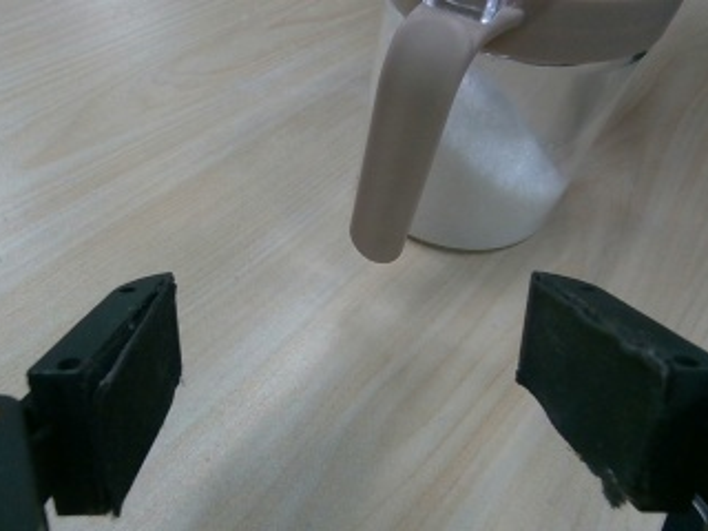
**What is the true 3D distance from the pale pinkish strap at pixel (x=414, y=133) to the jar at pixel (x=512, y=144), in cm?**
4.9 cm

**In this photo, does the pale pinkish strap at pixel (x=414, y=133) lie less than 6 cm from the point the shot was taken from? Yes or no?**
no

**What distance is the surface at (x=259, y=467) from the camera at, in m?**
0.129 m

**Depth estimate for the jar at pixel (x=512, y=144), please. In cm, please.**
15.1 cm

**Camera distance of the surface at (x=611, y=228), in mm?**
204 mm

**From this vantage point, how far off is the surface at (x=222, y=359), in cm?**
14.7 cm

